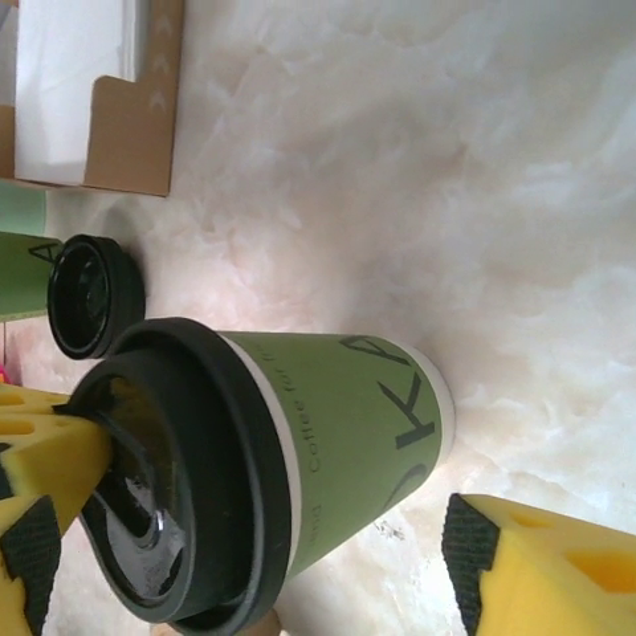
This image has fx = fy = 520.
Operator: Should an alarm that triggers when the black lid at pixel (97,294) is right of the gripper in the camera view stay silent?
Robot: Yes
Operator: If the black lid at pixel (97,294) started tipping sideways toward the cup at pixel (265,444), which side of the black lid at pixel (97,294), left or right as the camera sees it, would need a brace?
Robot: Right
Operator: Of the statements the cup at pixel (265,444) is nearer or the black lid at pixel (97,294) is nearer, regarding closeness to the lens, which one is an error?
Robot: The black lid is nearer
